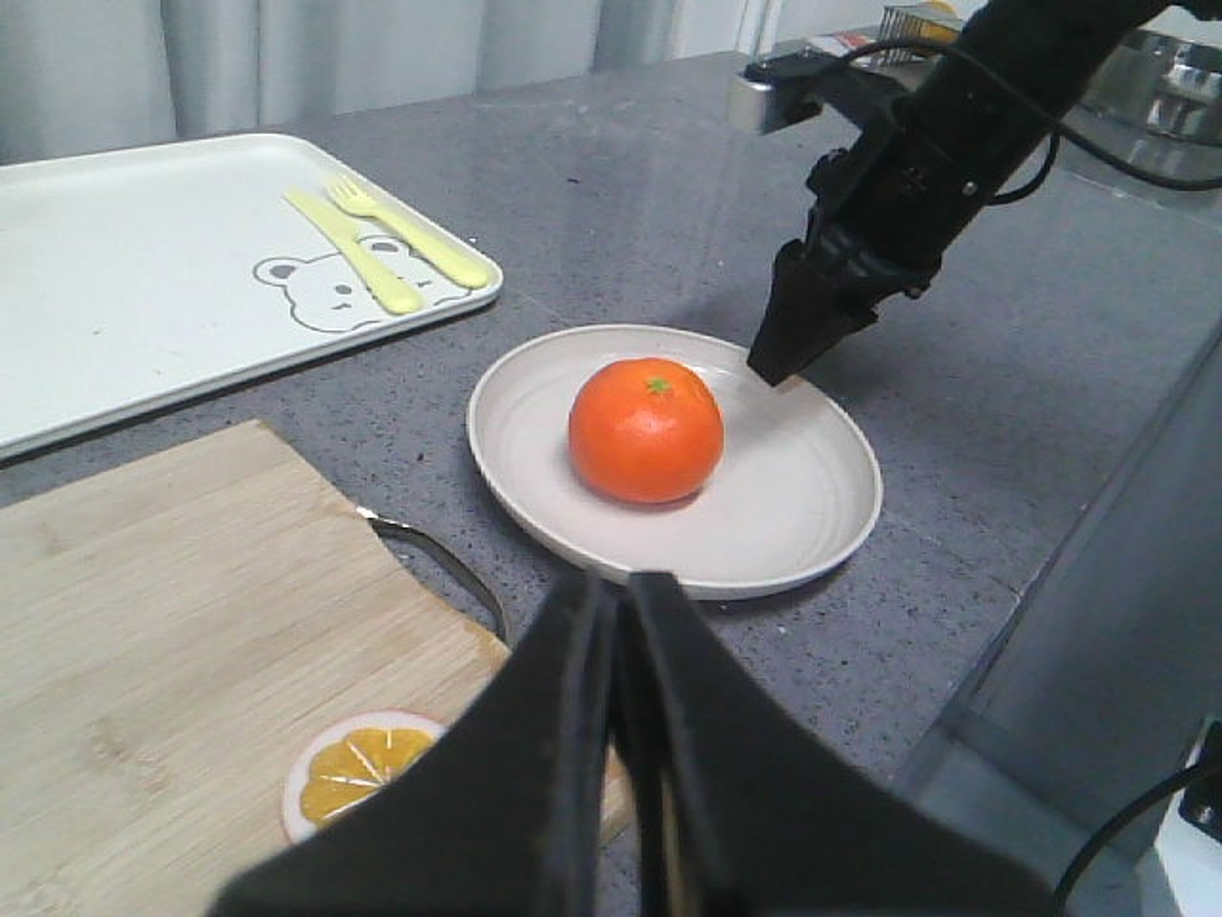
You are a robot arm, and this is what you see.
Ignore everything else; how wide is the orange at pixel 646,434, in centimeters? around 7.1 cm
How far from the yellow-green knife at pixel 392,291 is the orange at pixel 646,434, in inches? around 8.5 in
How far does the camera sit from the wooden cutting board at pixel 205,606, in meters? around 0.334 m
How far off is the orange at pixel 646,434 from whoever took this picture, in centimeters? around 41.1 cm
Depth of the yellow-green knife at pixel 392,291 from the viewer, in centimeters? around 54.8 cm
